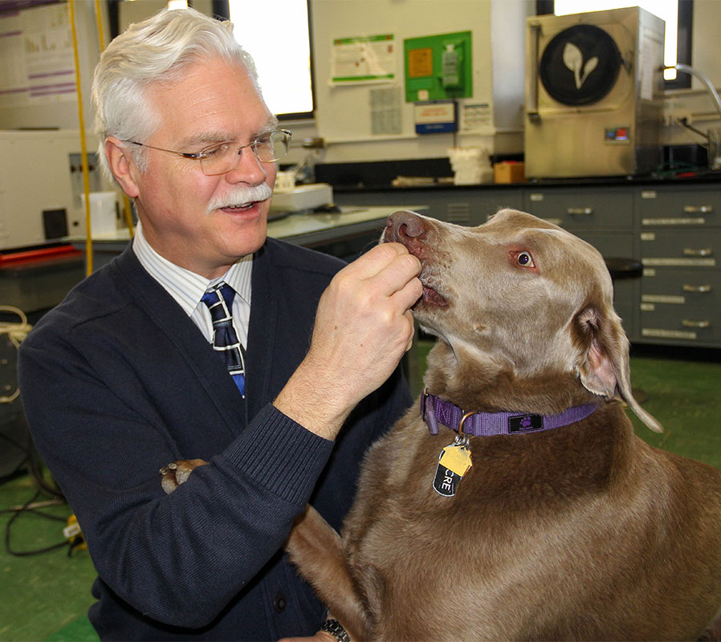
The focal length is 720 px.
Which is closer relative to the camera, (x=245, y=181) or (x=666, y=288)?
(x=245, y=181)

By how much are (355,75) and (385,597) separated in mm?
5365

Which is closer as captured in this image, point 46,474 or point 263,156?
point 263,156

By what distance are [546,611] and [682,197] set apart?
3.80m

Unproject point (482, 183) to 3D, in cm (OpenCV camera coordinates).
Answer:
(86, -97, 510)

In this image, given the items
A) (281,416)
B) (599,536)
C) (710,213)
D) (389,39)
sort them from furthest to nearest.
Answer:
(389,39) → (710,213) → (599,536) → (281,416)

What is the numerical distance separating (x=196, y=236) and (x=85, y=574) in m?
1.73

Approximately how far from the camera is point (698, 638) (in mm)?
1343

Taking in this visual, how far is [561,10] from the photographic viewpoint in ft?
18.5

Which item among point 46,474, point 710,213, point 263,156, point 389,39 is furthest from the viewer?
point 389,39

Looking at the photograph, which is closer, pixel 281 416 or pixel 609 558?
pixel 281 416

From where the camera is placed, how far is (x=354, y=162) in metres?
6.11

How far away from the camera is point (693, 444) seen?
3332mm

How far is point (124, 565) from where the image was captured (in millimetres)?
1032

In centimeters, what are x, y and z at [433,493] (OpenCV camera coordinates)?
(13, 30, 127)

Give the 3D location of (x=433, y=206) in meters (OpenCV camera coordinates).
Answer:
(0.53, -0.83, 5.25)

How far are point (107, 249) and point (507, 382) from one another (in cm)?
186

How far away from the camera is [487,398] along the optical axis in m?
1.36

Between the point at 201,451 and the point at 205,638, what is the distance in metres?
0.32

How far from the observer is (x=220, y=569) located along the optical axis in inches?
38.4

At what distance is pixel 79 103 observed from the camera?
2.32 m

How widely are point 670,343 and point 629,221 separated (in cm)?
82

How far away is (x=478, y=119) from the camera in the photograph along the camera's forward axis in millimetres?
5516
